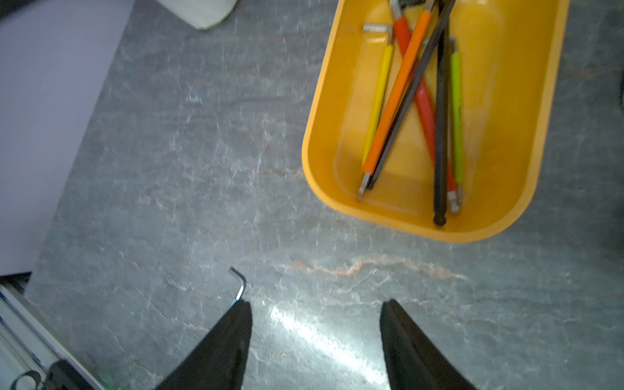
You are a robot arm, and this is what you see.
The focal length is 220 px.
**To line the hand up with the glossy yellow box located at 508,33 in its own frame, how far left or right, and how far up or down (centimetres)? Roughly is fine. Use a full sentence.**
To center the glossy yellow box located at 508,33 on the tool axis, the gripper moves 18 centimetres right and 12 centimetres up.

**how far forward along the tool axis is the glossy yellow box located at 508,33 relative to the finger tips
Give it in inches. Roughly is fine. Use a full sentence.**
The axial distance from the jaws to the glossy yellow box located at 508,33 is 7 inches.

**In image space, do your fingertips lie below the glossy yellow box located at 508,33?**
Yes.

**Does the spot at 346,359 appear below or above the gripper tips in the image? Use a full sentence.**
The spot at 346,359 appears below the gripper tips in the image.

